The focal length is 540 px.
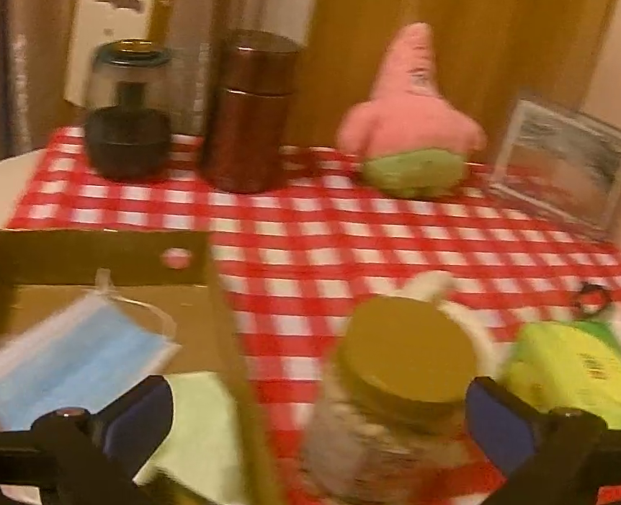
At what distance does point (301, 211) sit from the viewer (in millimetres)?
684

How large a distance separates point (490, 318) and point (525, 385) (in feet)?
0.462

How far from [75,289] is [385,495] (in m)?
0.337

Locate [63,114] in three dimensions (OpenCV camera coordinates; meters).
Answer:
(-0.708, -0.394, 1.387)

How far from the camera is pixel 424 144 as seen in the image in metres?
0.698

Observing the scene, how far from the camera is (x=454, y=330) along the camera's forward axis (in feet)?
1.115

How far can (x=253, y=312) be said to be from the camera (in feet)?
1.707

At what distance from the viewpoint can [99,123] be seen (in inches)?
24.64

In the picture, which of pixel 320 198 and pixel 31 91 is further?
pixel 31 91

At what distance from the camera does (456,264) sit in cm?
64.5

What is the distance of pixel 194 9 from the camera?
1.440 metres

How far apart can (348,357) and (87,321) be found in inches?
9.36

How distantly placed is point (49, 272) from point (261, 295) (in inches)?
8.38

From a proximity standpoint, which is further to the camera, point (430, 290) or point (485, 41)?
point (485, 41)

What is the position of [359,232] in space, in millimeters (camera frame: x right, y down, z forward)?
(60, -25, 667)

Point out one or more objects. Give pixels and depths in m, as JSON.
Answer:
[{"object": "cardboard box", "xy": [97, 250], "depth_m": 0.474}, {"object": "blue face mask", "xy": [76, 364], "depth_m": 0.385}]

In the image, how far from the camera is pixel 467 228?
722 mm

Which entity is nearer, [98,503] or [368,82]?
[98,503]
